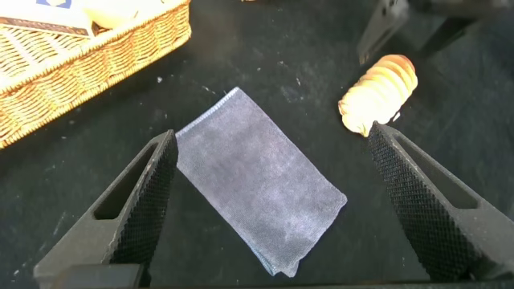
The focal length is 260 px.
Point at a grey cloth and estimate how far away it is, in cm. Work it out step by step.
Location: (259, 181)
Opposite edges: (197, 120), (315, 243)
Size in pixels = √((315 - 197)² + (243 - 120)²) = 170 px
Physical size ≈ 17.8 cm
Depth = focal length × physical size / size in pixels = 260 × 17.8 / 170 = 27.2 cm
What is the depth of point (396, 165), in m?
0.100
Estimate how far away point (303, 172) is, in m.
0.287
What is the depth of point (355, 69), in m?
0.376
